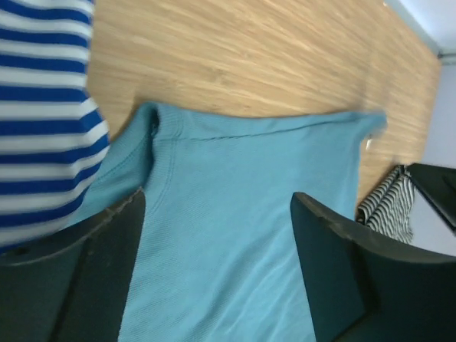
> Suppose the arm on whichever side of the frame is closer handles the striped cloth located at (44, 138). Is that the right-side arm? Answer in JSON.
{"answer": "no"}
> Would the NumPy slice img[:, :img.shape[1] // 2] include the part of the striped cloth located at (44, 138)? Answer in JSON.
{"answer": "yes"}
